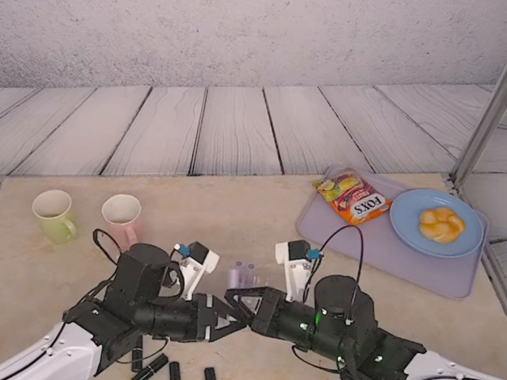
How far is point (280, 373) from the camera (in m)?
0.91
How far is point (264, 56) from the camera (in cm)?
102.3
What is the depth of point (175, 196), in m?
1.21
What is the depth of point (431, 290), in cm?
102.2
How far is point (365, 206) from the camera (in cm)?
113.2
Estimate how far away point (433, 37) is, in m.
0.99
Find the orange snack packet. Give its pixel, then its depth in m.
(350, 196), 1.148 m
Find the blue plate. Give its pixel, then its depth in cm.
(438, 224), 108.3 cm
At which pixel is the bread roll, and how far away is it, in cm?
(441, 225), 108.9 cm
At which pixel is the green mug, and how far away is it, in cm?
(49, 207), 106.9 cm
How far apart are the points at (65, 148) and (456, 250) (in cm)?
91.6
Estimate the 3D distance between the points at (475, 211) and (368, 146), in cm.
27.6
